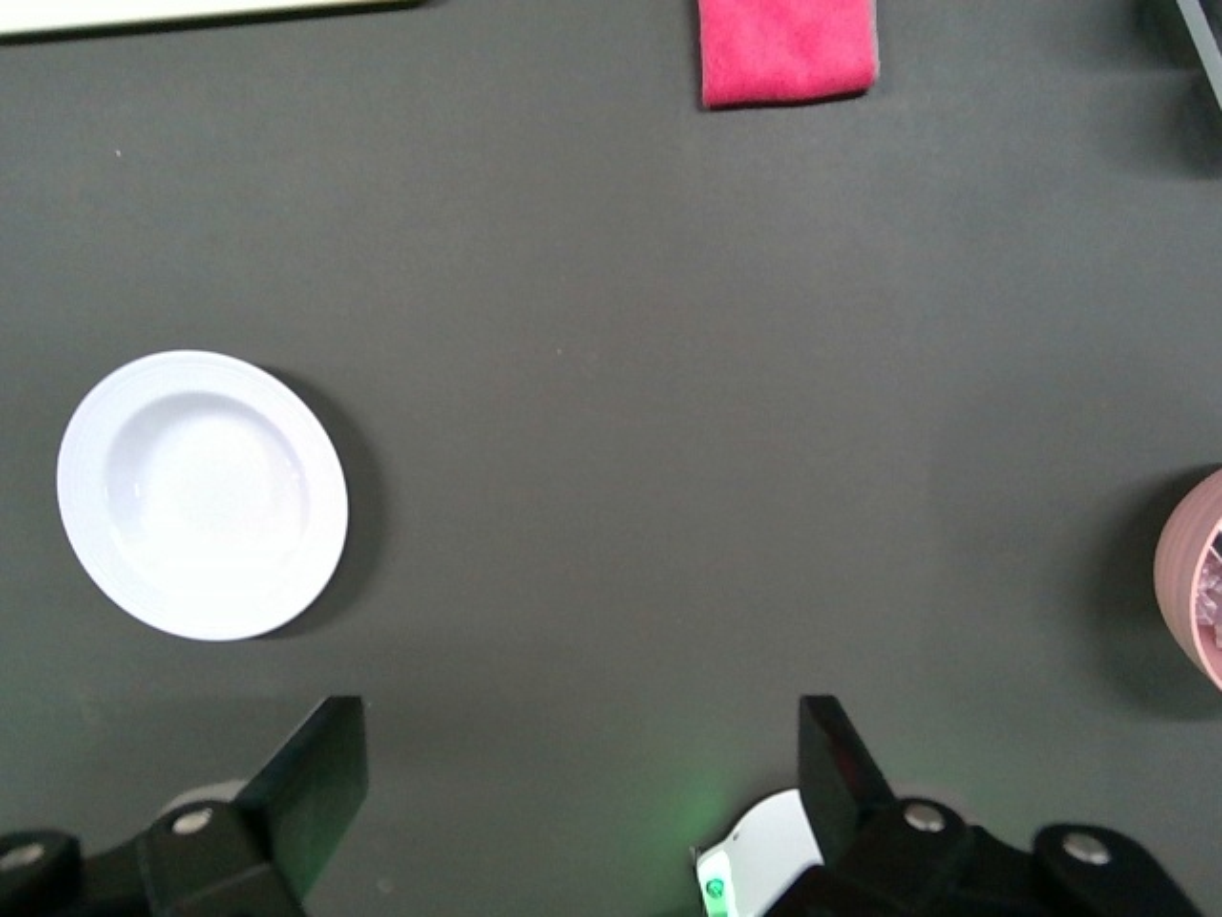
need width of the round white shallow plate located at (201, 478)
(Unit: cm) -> 22.5 centimeters
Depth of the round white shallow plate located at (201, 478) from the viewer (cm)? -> 57.1 centimeters
